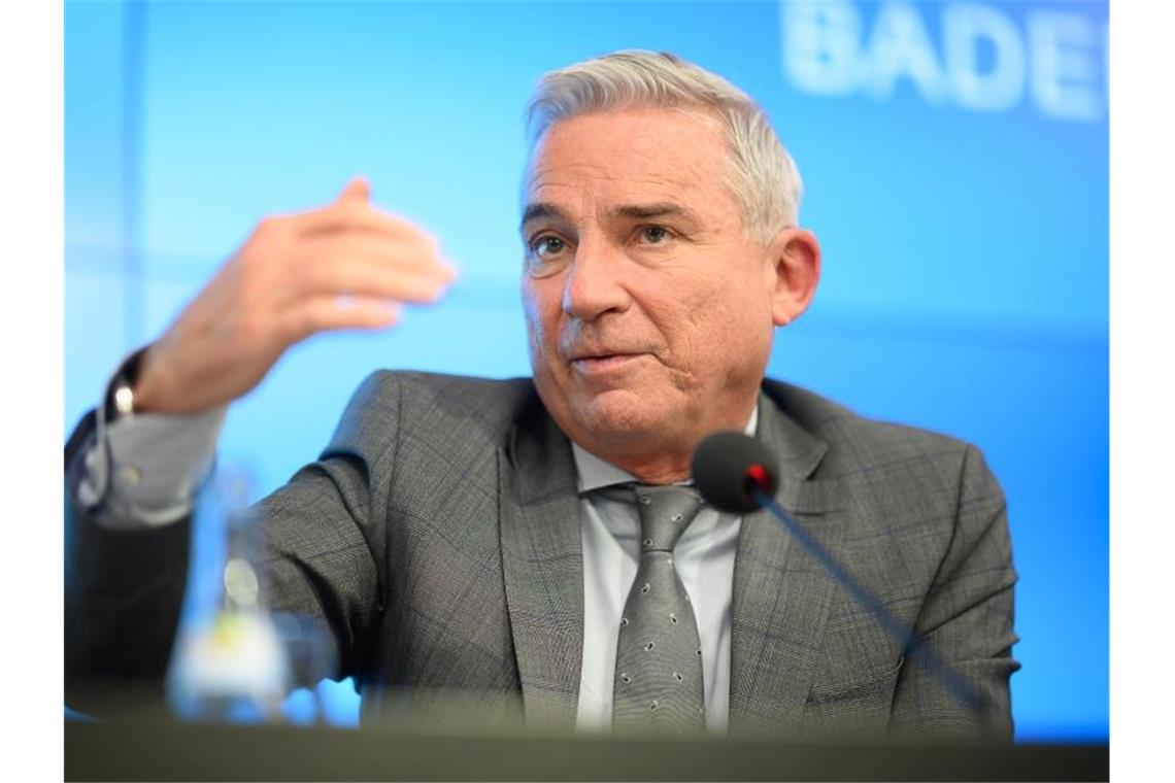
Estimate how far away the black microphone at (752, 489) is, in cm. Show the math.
Opposite edges: (691, 468), (981, 697)
Physical size across the view ~ 19.8 cm
Size in the image = sqrt((981 - 691)**2 + (697 - 468)**2) = 370 px
Focal length ~ 4190 px
Distance from the camera = focal length * physical size / size in the image = 4190 * 19.8 / 370 = 224.2 cm
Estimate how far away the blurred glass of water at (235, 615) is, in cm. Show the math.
Opposite edges: (244, 470), (218, 721)
Physical size across the view ~ 13.2 cm
Size in the image = sqrt((244 - 218)**2 + (721 - 470)**2) = 252 px
Distance from the camera = focal length * physical size / size in the image = 4190 * 13.2 / 252 = 219.5 cm
